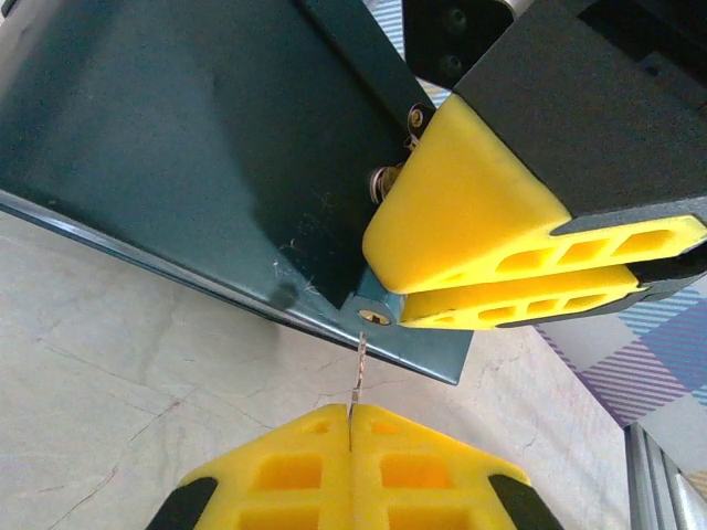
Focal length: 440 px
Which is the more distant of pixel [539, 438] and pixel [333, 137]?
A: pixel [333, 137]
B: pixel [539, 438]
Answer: B
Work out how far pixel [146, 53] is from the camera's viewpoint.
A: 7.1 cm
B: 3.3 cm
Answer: A
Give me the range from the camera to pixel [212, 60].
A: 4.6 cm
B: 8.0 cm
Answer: B
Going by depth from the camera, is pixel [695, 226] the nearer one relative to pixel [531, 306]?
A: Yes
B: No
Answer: A
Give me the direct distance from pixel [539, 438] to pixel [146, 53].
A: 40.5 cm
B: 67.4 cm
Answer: A
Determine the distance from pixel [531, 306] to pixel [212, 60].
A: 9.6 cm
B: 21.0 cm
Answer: A
